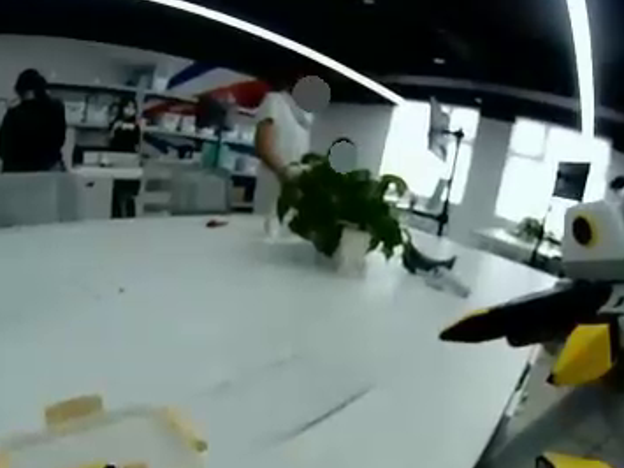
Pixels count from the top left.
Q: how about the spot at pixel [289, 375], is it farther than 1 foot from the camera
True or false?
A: True
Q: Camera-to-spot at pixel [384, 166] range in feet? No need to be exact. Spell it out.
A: Nineteen feet
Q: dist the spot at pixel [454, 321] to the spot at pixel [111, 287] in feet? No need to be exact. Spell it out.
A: Two feet
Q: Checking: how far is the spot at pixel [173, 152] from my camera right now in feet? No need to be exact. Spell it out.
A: Seventeen feet
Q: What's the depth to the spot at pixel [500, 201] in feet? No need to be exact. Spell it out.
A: Sixteen feet
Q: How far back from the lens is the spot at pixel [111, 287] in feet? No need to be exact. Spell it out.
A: Two feet
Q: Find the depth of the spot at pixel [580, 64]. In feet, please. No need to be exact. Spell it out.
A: Nine feet
